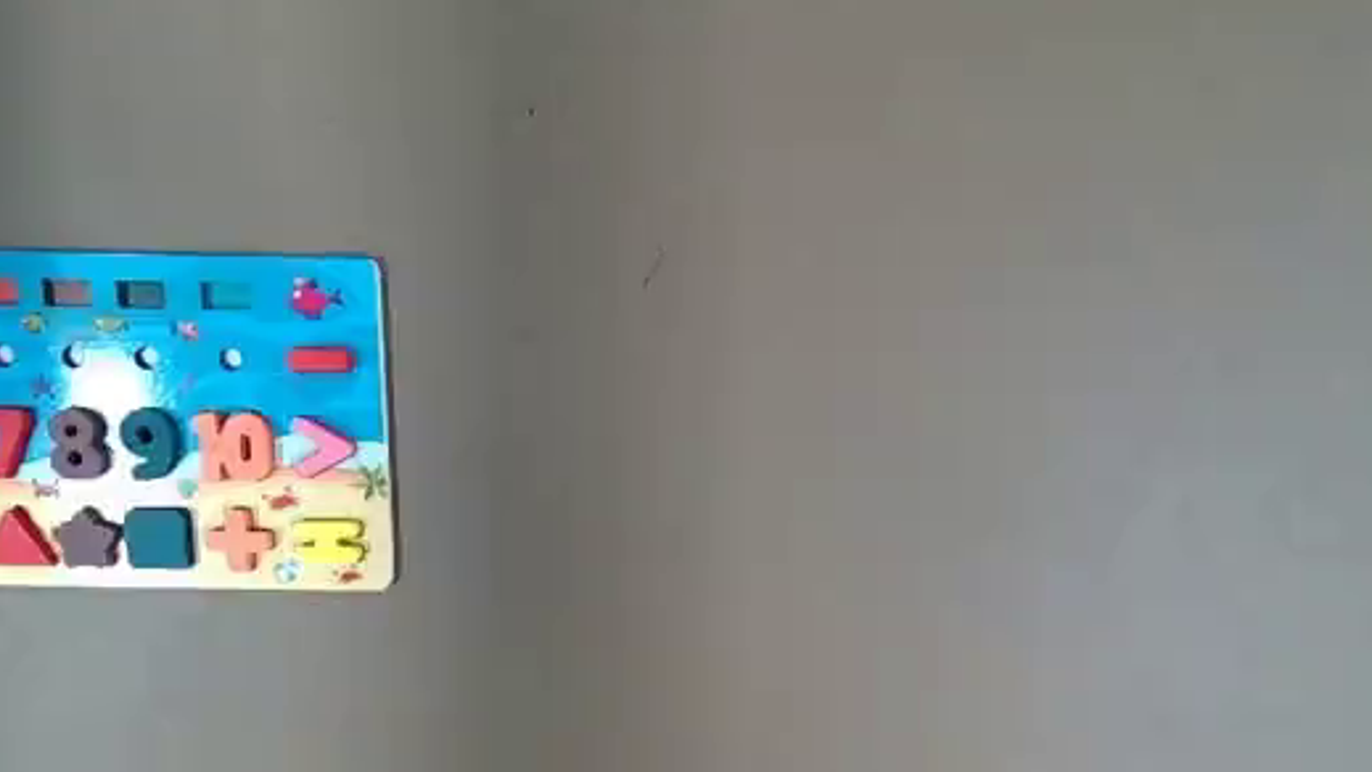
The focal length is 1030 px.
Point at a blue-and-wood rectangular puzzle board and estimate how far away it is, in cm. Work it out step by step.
Position in the image: (128, 416)
Edge pixels: (146, 585), (151, 254)
Apparent size = sqrt((151 - 146)^2 + (585 - 254)^2) = 331 px
Physical size: about 17.7 cm
Depth = focal length * physical size / apparent size = 1030 * 17.7 / 331 = 55.1 cm
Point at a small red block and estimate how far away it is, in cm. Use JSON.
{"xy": [310, 360], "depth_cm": 53.6}
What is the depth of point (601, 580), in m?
0.562
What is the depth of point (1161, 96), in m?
0.512
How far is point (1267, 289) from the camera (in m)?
0.530
